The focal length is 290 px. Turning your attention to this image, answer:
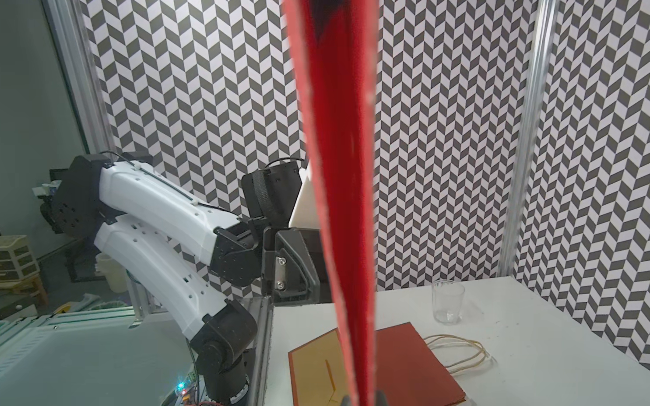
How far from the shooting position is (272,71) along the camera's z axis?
0.680 metres

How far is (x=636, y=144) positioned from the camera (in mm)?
512

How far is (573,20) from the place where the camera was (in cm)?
64.3

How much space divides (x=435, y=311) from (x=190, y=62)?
0.727 m

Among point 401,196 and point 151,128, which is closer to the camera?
point 151,128

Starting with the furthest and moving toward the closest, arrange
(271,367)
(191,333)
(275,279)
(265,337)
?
(265,337), (271,367), (191,333), (275,279)

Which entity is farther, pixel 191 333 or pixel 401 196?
pixel 401 196

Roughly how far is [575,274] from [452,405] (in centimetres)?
43.0

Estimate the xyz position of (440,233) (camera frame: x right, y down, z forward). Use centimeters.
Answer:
(34.1, 8.8, 84.1)

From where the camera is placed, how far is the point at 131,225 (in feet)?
1.424

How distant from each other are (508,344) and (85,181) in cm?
76.9

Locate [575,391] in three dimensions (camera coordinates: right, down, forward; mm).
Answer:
(428, 300, 447)

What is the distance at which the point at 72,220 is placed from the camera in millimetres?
422

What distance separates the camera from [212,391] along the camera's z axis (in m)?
0.429

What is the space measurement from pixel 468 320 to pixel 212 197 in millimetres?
656

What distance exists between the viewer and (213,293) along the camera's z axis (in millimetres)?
444

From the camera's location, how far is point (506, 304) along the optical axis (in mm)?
701

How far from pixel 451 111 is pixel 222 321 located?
70.2 cm

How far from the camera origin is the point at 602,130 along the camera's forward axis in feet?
1.883

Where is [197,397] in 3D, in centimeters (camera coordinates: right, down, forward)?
(-20.1, 28.7, 44.4)

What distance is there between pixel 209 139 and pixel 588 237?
0.847 metres

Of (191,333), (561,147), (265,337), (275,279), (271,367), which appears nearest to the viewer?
(275,279)

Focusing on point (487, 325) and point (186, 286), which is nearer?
point (186, 286)
